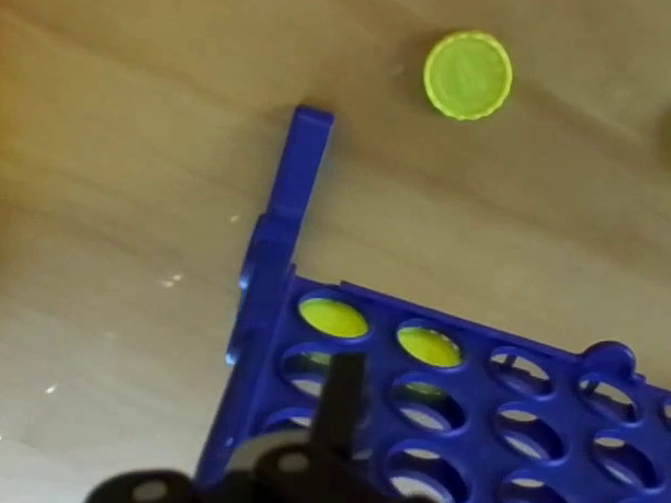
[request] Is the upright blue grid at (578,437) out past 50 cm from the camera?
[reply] No.
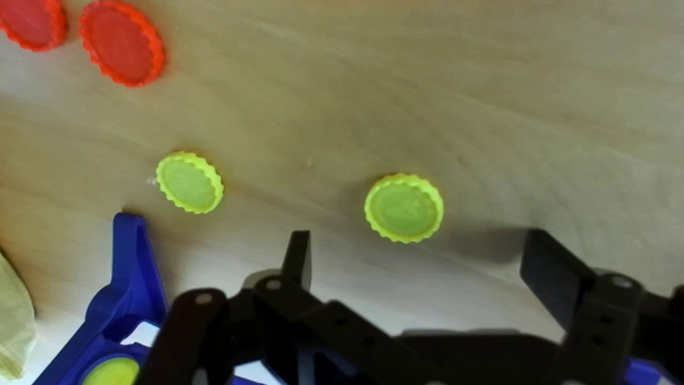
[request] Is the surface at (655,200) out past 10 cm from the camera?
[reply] Yes.
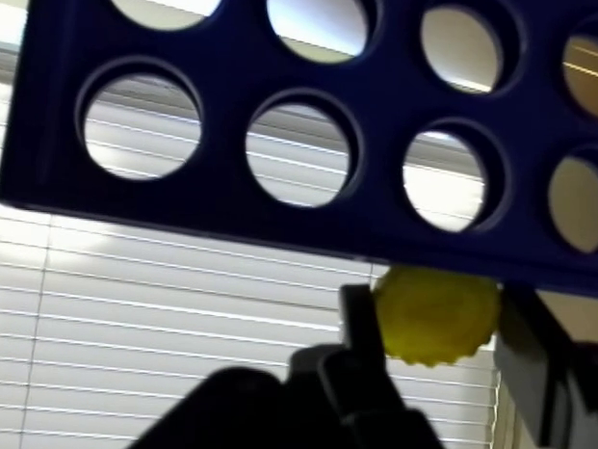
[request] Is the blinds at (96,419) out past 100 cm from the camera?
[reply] No.
